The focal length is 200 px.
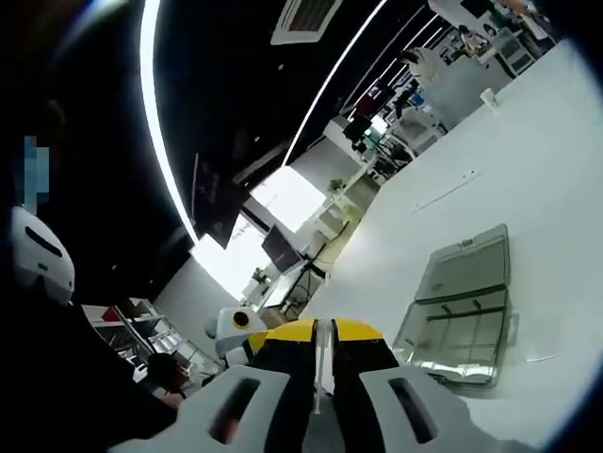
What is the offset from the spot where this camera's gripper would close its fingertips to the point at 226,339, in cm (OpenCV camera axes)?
(-12.9, 8.8, 8.2)

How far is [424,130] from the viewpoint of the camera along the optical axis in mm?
1748

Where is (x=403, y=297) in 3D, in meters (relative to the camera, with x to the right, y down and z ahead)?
(0.181, 0.144, 0.370)

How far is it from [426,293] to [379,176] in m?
4.413

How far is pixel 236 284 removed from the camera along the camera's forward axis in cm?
411.5

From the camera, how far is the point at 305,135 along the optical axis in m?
5.428

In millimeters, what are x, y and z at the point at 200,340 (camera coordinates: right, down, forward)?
(-2613, 2489, 3356)

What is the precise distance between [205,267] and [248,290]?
2140 mm

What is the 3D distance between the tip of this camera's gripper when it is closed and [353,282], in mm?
526

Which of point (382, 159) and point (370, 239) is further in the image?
point (382, 159)

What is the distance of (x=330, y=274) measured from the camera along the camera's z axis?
0.910 meters

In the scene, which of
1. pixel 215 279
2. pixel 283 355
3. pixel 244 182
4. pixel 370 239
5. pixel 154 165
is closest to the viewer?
pixel 283 355

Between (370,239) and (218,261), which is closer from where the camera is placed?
(370,239)

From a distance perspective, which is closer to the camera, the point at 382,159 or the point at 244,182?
the point at 382,159

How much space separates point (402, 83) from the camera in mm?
4174

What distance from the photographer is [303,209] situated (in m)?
5.406

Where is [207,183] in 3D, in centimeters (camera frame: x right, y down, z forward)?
(-55.1, -22.8, 87.5)

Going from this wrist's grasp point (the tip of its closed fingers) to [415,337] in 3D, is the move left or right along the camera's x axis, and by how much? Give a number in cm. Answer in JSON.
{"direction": "right", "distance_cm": 14.6}

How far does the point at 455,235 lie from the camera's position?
1.149 ft

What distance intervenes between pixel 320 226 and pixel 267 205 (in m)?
1.558

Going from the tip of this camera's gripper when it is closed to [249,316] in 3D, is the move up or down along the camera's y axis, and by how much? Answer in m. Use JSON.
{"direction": "down", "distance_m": 0.068}

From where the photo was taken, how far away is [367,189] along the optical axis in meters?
4.336

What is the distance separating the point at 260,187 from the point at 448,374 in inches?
221.56

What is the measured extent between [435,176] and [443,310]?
0.568 m

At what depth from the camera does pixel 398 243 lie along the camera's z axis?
570 mm

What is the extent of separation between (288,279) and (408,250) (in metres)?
0.694

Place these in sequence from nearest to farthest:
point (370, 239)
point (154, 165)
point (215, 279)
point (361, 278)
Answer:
point (361, 278) < point (370, 239) < point (154, 165) < point (215, 279)
